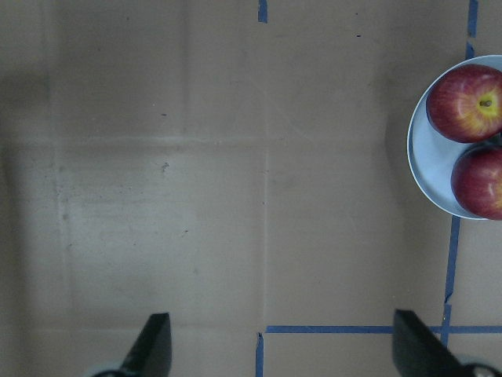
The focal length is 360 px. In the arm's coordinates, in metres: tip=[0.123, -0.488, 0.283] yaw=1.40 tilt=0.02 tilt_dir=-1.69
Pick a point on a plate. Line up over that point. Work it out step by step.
Plate: at (433, 153)
Spot straight below the gripper: (268, 215)
Offset right in the image ≈ 0.191 m
Offset up in the image ≈ 0.070 m
Image right, in the arm's axes = (cos(yaw), sin(yaw)) = (cos(1.40), sin(1.40)) = (0.170, 0.985)
Image up, in the arm's axes = (-sin(yaw), cos(yaw)) = (-0.985, 0.170)
Move = offset right × image right + offset up × image up = 0.191 × (0.170, 0.985) + 0.070 × (-0.985, 0.170) = (-0.036, 0.200) m
New position = tip + move = (0.123, -0.488) + (-0.036, 0.200) = (0.087, -0.288) m
Length of the move = √((-0.036)² + 0.200²) = 0.203 m
Lined up before the move (within 0.02 m)? 0.203 ≥ 0.02, so no
